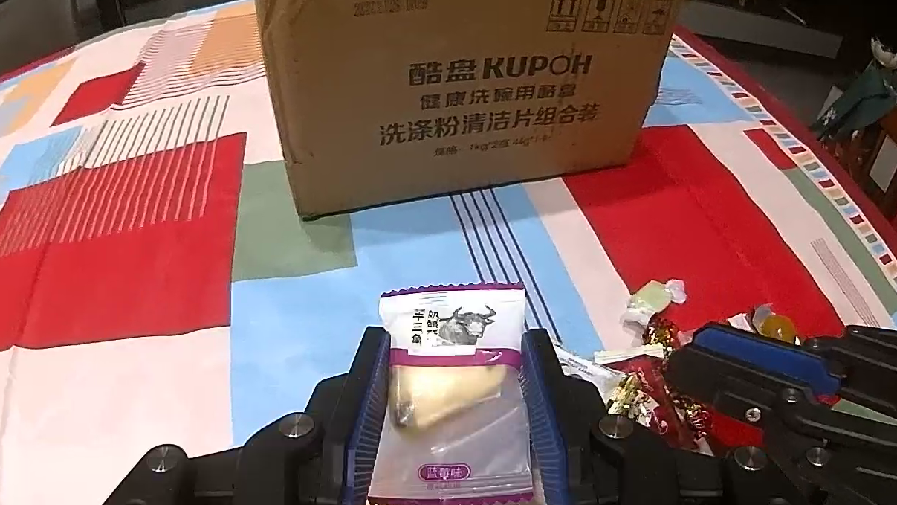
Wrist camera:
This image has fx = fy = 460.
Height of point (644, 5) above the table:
127 millimetres
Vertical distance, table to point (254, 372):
0 millimetres
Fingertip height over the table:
76 millimetres
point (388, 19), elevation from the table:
120 millimetres
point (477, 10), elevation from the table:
121 millimetres
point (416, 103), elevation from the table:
73 millimetres
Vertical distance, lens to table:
195 millimetres
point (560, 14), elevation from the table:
119 millimetres
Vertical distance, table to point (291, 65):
103 millimetres
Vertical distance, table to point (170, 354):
0 millimetres
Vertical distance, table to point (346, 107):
76 millimetres
